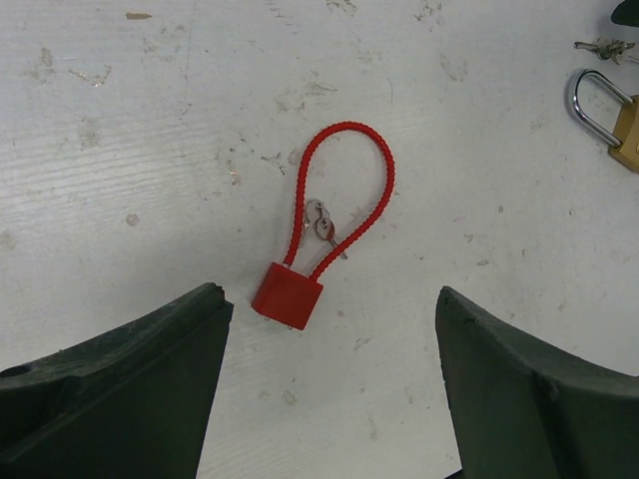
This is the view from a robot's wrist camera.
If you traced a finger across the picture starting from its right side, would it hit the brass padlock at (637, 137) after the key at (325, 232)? no
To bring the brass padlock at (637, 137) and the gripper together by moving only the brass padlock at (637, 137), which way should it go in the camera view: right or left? left
